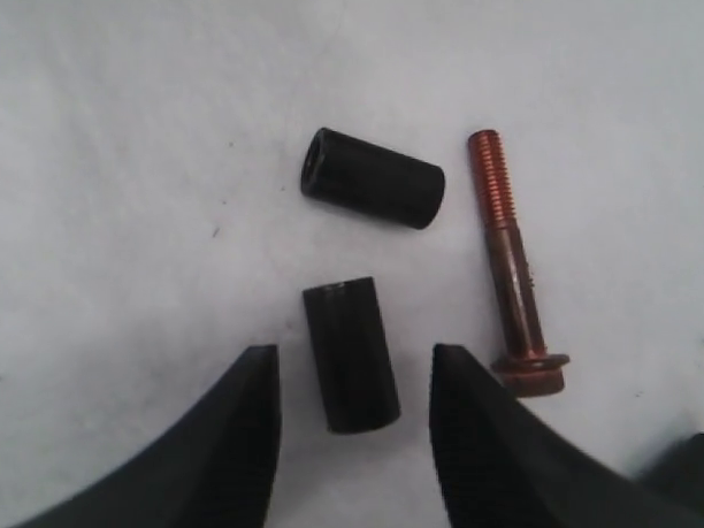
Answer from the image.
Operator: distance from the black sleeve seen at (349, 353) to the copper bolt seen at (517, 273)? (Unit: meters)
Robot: 0.052 metres
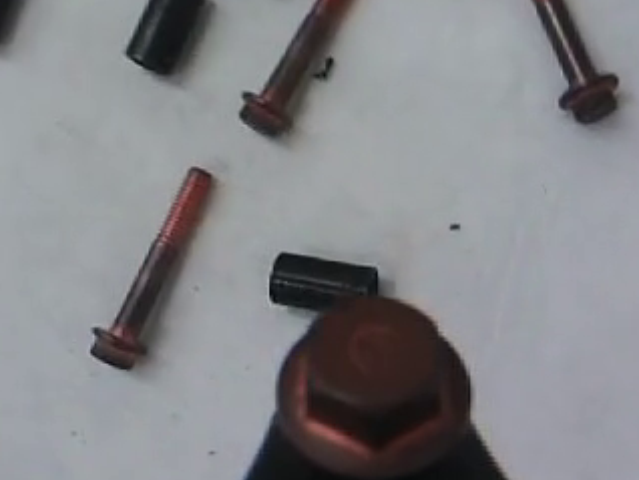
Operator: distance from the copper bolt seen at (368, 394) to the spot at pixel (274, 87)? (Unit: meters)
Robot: 0.276 metres
